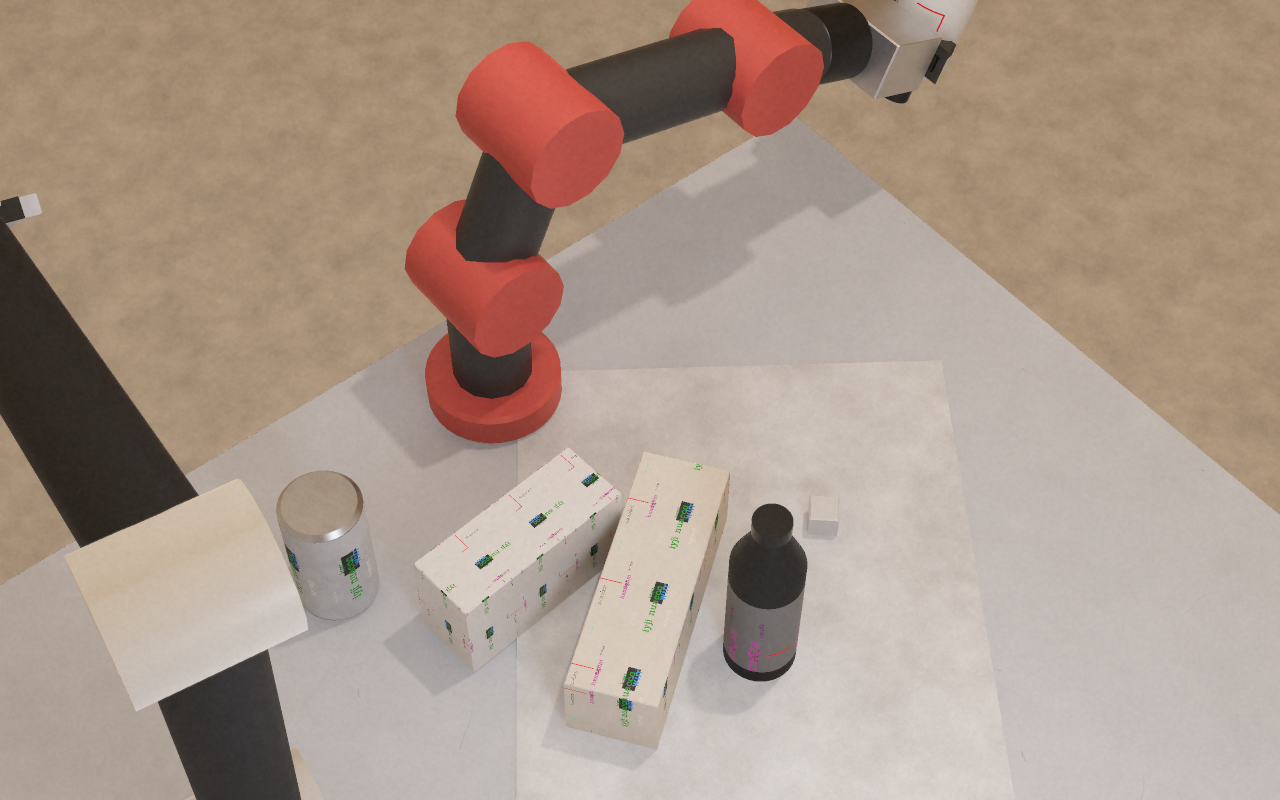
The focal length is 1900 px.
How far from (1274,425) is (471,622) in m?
1.724

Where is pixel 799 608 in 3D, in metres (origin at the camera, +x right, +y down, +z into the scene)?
(0.119, 0.156, 1.424)

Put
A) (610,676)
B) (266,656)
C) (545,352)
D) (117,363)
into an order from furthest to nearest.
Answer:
1. (117,363)
2. (545,352)
3. (610,676)
4. (266,656)

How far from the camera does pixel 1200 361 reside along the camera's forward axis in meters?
2.859

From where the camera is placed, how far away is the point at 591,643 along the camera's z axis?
4.677 feet

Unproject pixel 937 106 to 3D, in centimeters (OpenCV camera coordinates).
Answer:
(49.9, -49.2, 318.7)

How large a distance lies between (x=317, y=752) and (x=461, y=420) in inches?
12.16

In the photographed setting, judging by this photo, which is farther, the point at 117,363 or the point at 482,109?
the point at 117,363

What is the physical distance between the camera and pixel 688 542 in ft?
4.856

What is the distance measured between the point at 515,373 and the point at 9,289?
0.591 metres

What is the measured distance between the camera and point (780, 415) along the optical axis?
1.641 m

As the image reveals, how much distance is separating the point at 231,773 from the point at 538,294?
572 millimetres

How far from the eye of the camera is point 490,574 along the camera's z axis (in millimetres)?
1439

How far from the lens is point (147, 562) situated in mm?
850

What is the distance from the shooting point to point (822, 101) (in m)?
3.194

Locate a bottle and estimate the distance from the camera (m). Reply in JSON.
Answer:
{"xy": [764, 597], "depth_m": 1.384}

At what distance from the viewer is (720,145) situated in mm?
3132

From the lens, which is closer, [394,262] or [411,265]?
[411,265]
